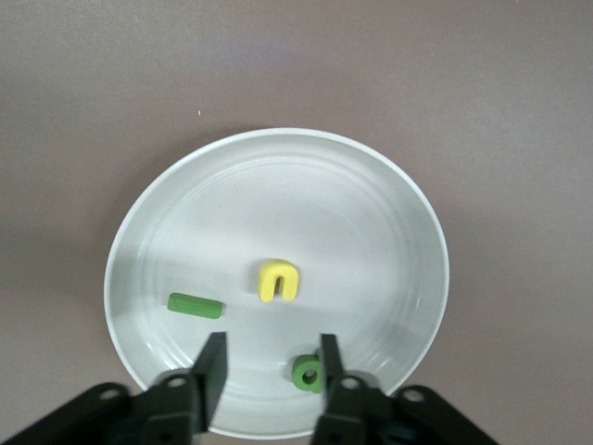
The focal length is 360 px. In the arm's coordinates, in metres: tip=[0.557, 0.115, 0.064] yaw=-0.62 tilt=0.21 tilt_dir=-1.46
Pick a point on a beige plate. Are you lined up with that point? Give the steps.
Beige plate: at (149, 233)
Spot straight below the gripper: (267, 300)
Error right in the picture ≈ -0.063 m
Error up in the picture ≈ 0.046 m
Picture right, in the arm's axes = (cos(yaw), sin(yaw)) = (cos(-0.62), sin(-0.62)) = (0.814, -0.581)
Picture up, in the arm's axes = (-sin(yaw), cos(yaw)) = (0.581, 0.814)
Move = error right * picture right + error up * picture up = -0.063 * (0.814, -0.581) + 0.046 * (0.581, 0.814) = (-0.025, 0.074) m
New position = tip + move = (0.557, 0.115) + (-0.025, 0.074) = (0.532, 0.189) m
Distance to move = sqrt((-0.025)^2 + 0.074^2) = 0.078 m
Lined up (within 0.02 m)? 0.078 >= 0.02, so no
